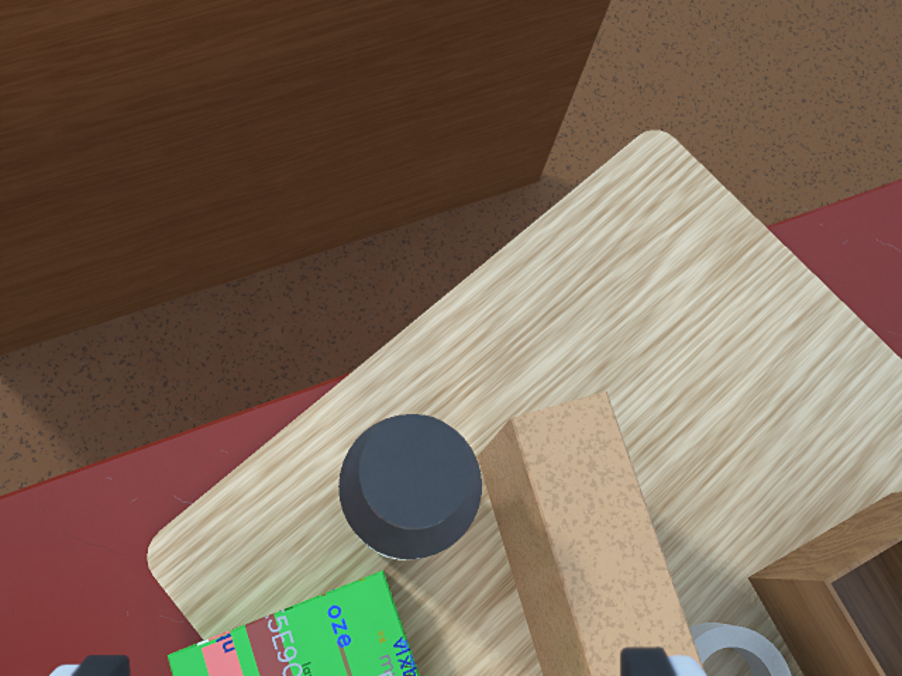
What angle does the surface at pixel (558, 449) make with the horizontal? Approximately 0 degrees
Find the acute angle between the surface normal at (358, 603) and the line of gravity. Approximately 0 degrees
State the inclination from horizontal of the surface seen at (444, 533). Approximately 71 degrees
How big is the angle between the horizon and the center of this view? Approximately 74 degrees
